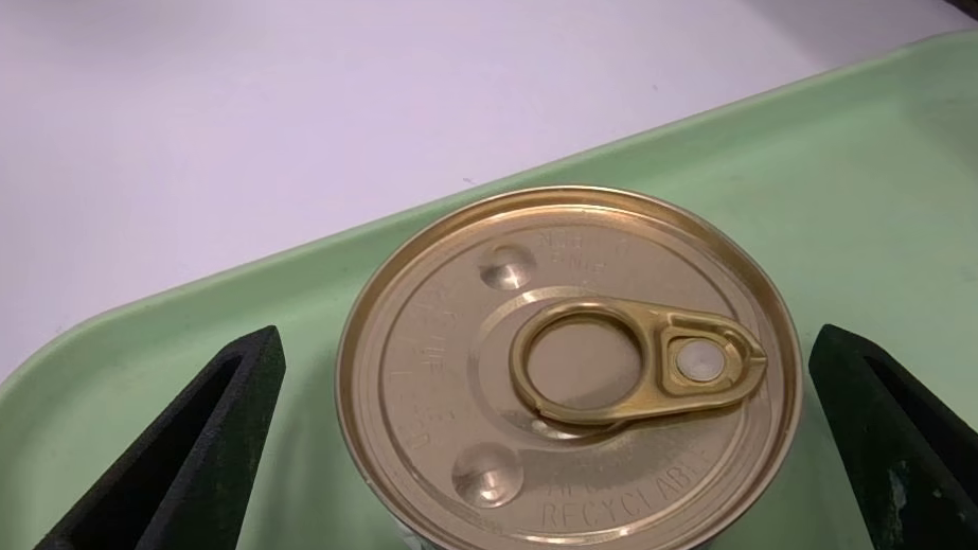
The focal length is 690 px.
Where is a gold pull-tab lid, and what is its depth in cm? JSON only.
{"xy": [704, 360], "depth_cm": 9.8}
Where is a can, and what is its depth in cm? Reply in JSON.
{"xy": [567, 374], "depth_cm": 10.1}
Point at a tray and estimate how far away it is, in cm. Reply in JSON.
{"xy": [929, 183], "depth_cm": 15.9}
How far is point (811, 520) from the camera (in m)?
0.119
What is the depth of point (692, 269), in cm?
10.7
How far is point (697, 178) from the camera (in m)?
0.165
